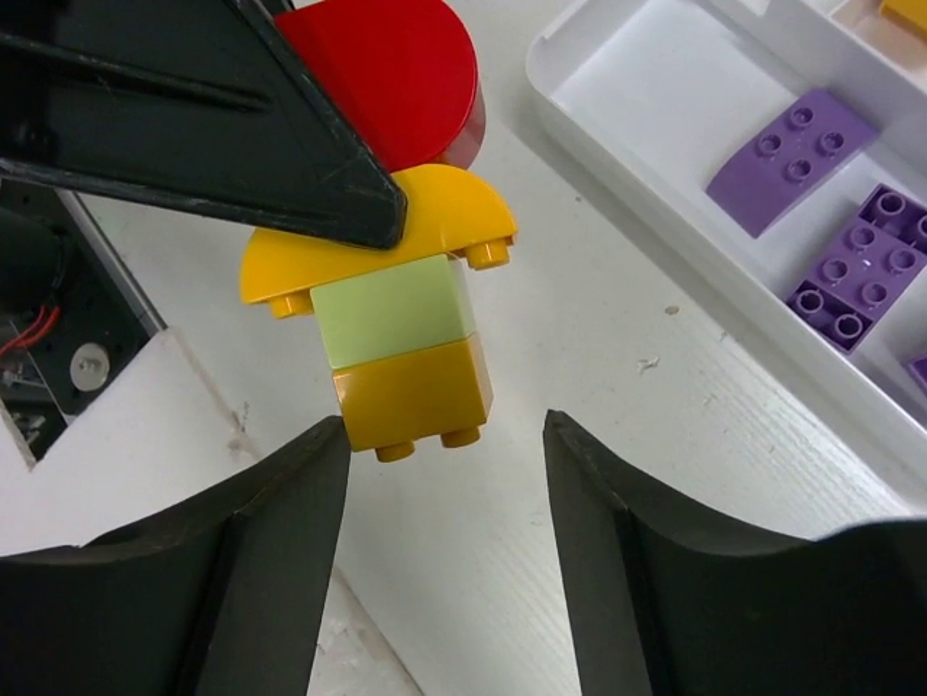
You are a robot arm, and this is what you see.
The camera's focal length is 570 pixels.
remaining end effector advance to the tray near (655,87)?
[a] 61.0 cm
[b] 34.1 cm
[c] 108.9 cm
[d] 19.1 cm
d

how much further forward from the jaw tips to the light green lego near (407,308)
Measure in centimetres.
0.6 cm

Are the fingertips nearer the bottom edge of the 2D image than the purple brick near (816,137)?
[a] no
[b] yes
b

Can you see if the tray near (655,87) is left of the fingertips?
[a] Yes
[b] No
b

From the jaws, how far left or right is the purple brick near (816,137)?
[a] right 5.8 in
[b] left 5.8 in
a

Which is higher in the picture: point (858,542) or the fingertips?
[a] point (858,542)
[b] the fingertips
b

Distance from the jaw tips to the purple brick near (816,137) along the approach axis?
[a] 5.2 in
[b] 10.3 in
a

